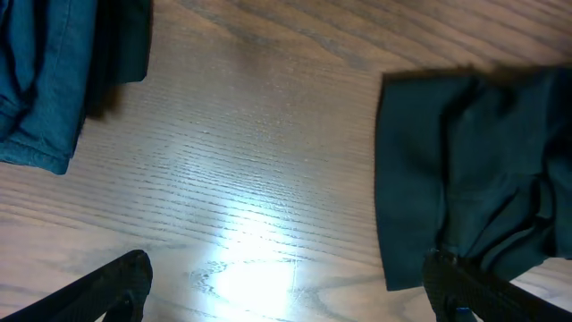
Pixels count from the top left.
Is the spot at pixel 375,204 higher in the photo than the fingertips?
yes
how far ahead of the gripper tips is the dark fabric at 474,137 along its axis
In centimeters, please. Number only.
16.9
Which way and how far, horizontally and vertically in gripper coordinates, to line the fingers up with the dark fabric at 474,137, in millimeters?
right 166, down 21
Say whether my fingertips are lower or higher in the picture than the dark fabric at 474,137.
lower
